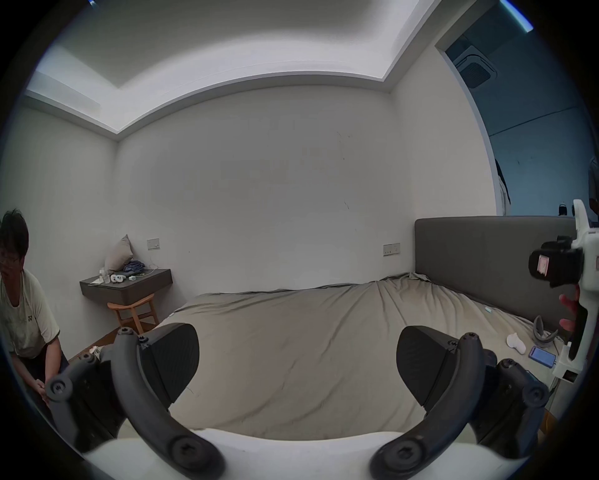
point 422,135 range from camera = 1.083 m
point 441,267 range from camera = 1.044 m
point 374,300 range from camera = 1.059 m
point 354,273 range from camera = 1.433 m
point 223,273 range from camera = 1.399 m
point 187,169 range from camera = 1.312 m
